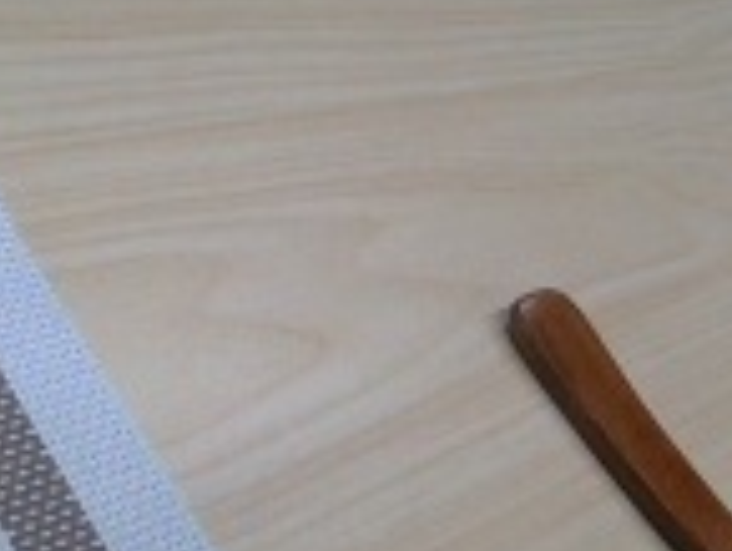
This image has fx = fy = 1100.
From the spot at (578,235), how far is the spot at (194,265)?
(A) 0.096 m
(B) 0.141 m
(C) 0.208 m
A
In the actual world, the spot at (633,295) is how far from the spot at (492,219)?
(A) 0.018 m
(B) 0.036 m
(C) 0.009 m
(D) 0.070 m
B
Which is at a greater distance from the camera, the spot at (517,17) or the spot at (492,219)?
(A) the spot at (492,219)
(B) the spot at (517,17)
B
Calculate the distance from the spot at (517,17) to the spot at (396,154).
(A) 0.039 m
(B) 0.086 m
B
For this image, is the camera closer to the spot at (578,235) or not, when compared with the spot at (194,265)?
(A) No
(B) Yes
A
which is deeper the spot at (340,411) or the spot at (396,154)
(A) the spot at (396,154)
(B) the spot at (340,411)
A
How far from the camera would you say the spot at (633,295) is?
(A) 0.053 m
(B) 0.243 m
(C) 0.113 m
(D) 0.519 m
B
